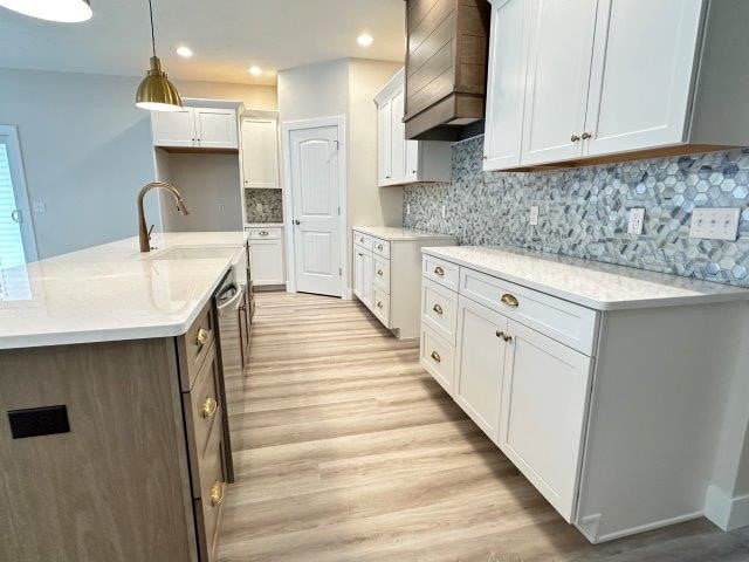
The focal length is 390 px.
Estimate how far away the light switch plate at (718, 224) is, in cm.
133.6
